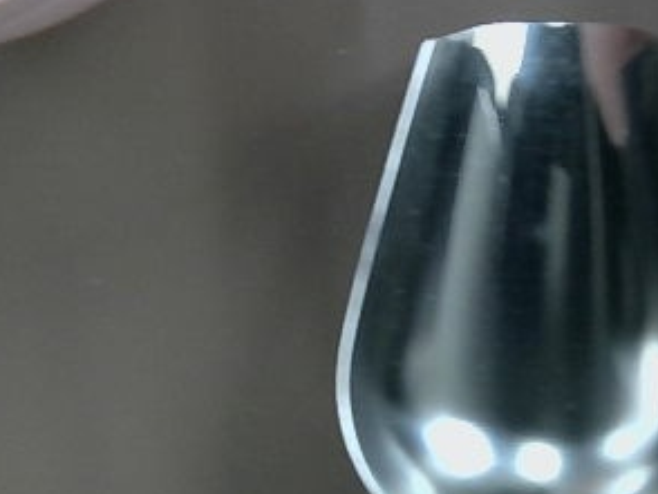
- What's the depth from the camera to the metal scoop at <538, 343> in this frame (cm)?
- 25.1 cm
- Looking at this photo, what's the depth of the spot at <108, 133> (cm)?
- 31.9 cm
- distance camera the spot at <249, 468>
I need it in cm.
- 30.6 cm
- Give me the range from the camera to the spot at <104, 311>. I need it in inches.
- 12.5 in
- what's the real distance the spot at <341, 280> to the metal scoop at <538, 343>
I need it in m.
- 0.071 m
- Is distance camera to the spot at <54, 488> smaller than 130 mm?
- No
